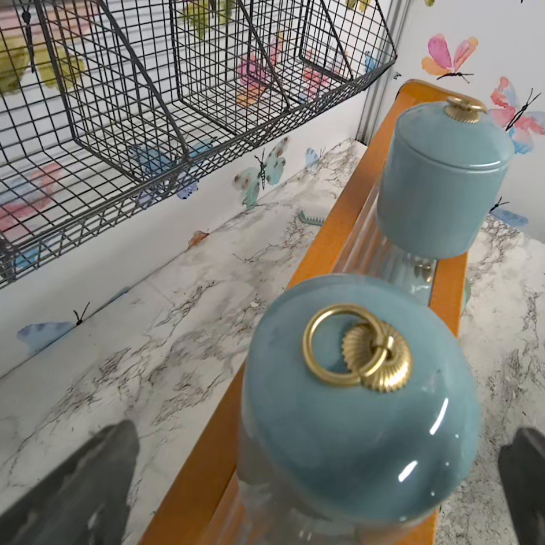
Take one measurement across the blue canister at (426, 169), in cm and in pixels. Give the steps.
True size ≈ 7.2 cm
Edge pixels: (388, 155), (496, 196)
Apparent size = √((496 − 388)² + (196 − 155)²) = 116 px
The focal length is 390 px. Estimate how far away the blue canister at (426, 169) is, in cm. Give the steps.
Distance = focal length × true size / apparent size = 390 × 7.2 / 116 = 24.2 cm
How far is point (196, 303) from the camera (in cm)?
55.5
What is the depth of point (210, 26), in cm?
44.8
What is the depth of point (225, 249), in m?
0.637
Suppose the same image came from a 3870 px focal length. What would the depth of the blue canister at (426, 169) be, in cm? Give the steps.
Distance = focal length × true size / apparent size = 3870 × 7.2 / 116 = 240.2 cm
